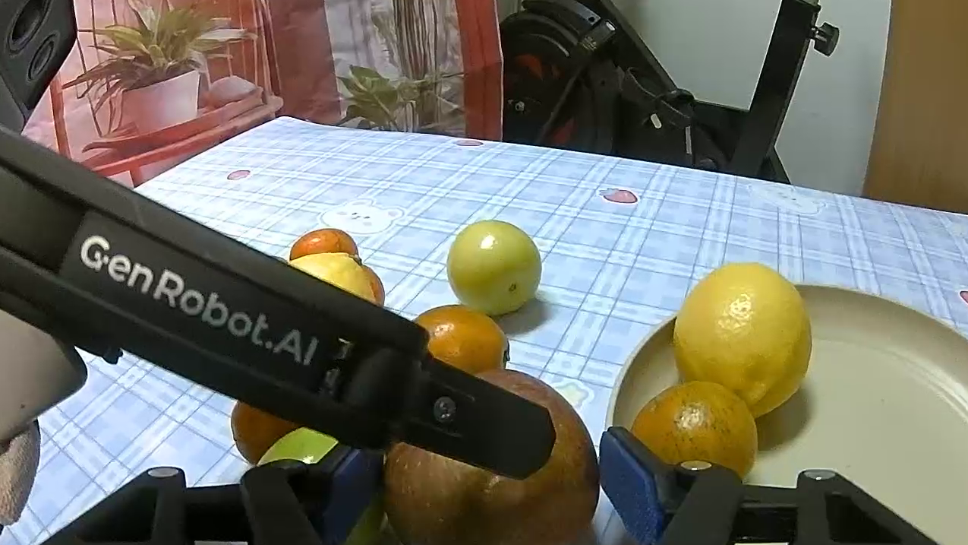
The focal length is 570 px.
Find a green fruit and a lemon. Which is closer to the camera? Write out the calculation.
Green fruit: pixel (493, 264), depth: about 25.6 cm
Lemon: pixel (742, 332), depth: about 18.3 cm
Compare the depths: 18.3 < 25.6
Closer: lemon
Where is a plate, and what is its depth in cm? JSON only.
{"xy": [899, 404], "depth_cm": 19.6}
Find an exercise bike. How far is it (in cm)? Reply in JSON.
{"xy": [587, 85], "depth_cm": 109.8}
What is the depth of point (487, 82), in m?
1.147
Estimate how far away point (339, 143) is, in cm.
53.5
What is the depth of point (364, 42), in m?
0.959
